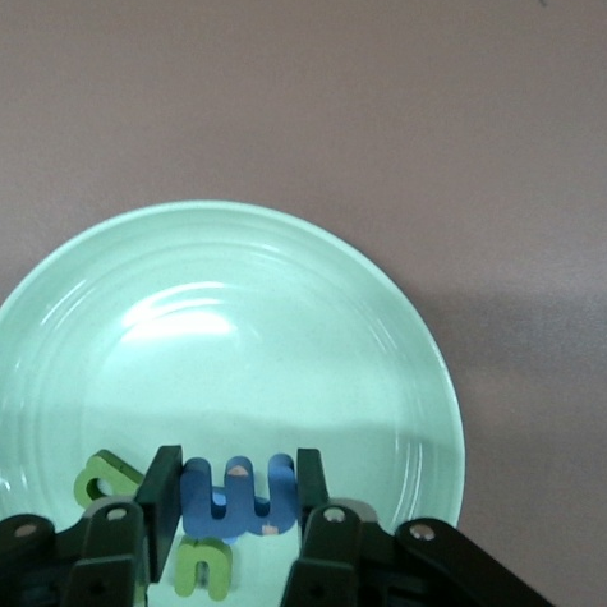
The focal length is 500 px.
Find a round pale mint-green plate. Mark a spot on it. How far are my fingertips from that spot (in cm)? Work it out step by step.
Where the fingertips would meet: at (237, 493), depth ≈ 16.4 cm
Round pale mint-green plate: at (222, 331), depth ≈ 21.4 cm
Forward = object depth − fingertip depth = 21.4 − 16.4 = 5.0 cm
Right of the fingertips ≈ -0.9 cm
Down from the fingertips ≈ -5.1 cm
Straight-line distance = √(forward² + right² + down²) = √(5.0² + (-0.9)² + (-5.1)²) = 7.2 cm
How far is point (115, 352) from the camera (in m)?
0.216
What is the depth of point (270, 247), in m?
0.201
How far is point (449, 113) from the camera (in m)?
0.213
